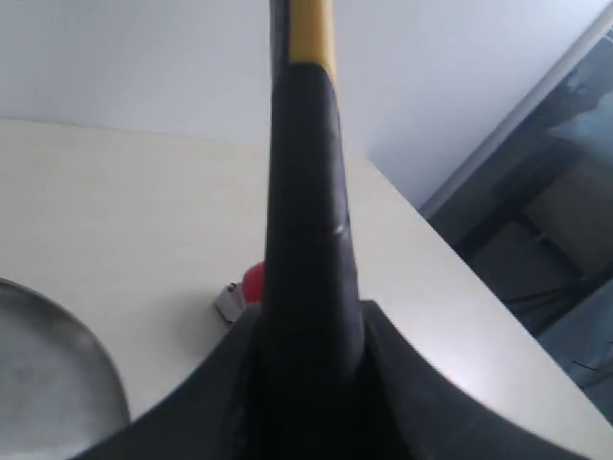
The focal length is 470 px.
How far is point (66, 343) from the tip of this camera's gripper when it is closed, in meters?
0.307

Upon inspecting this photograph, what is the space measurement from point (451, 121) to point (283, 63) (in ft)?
3.750

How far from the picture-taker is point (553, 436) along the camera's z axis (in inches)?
24.90

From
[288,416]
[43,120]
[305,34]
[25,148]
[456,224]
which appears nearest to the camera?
[288,416]

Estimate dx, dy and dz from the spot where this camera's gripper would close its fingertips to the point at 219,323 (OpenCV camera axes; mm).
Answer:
(-85, 80, 341)

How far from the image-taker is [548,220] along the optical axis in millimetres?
2621

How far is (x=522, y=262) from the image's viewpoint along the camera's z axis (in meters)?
2.644

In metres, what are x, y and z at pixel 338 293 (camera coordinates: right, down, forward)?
(0.006, 0.016, 0.086)

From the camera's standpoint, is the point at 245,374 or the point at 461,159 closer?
the point at 245,374

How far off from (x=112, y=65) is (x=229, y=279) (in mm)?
280

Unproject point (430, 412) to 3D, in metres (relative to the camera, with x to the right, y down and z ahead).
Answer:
(0.018, 0.030, 0.069)

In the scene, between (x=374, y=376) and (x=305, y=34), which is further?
(x=305, y=34)

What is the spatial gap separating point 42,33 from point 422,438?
0.538 metres

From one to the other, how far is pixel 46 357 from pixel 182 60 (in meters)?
0.388

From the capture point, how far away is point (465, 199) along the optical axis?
81.72 inches

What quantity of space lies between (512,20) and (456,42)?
0.542ft

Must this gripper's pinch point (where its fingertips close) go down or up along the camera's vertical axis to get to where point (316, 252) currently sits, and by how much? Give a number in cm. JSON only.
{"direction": "up", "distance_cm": 2.4}

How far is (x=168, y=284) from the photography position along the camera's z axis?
1.518ft

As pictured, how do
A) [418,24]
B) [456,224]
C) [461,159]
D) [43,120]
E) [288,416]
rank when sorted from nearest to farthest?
1. [288,416]
2. [43,120]
3. [418,24]
4. [461,159]
5. [456,224]

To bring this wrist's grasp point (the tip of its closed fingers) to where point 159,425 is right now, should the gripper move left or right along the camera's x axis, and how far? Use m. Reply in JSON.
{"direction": "left", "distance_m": 0.021}

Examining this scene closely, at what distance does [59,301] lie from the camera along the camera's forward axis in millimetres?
388

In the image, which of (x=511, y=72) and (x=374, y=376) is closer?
(x=374, y=376)

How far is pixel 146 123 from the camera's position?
0.630 meters

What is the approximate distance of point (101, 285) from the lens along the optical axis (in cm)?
42.1

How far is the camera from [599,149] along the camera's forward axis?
2357mm

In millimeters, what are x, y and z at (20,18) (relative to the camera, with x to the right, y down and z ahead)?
(-270, -180, 452)

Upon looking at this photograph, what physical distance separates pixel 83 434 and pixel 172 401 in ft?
1.000
